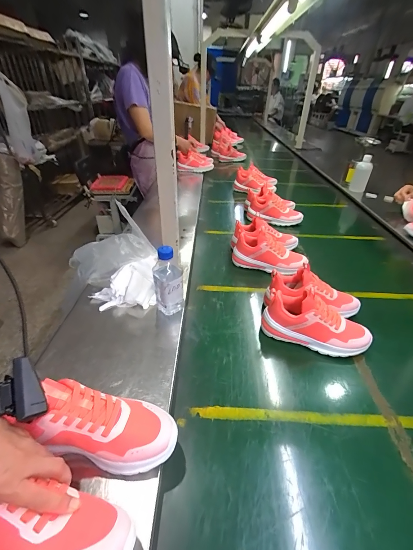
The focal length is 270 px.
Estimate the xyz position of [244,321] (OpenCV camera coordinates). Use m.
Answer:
(0.090, 0.112, 0.629)

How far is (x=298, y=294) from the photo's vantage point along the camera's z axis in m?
0.61

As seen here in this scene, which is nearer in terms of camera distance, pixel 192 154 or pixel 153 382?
pixel 153 382

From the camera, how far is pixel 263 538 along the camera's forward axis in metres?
0.33

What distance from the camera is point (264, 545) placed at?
325 mm

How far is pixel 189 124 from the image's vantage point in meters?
2.11

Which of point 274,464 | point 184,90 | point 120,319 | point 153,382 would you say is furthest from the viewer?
point 184,90

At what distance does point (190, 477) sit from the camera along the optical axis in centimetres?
38.8

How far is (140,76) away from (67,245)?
139.9 cm

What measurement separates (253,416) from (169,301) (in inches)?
11.05

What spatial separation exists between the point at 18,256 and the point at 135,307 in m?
1.89

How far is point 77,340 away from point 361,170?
1.41 m

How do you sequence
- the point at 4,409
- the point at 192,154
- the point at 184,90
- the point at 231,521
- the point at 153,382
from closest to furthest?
the point at 4,409 → the point at 231,521 → the point at 153,382 → the point at 192,154 → the point at 184,90

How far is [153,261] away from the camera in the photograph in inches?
27.96

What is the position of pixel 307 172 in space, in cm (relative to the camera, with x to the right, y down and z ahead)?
(66.5, -67.4, 173.7)

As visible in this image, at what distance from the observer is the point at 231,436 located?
0.43 metres

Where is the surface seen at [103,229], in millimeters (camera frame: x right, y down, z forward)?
(-857, -384, 2215)

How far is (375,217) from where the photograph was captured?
1.06 metres

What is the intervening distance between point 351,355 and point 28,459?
1.835 ft

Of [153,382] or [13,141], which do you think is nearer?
[153,382]

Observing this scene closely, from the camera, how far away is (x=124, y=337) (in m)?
0.58

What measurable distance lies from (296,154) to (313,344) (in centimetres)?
207.3
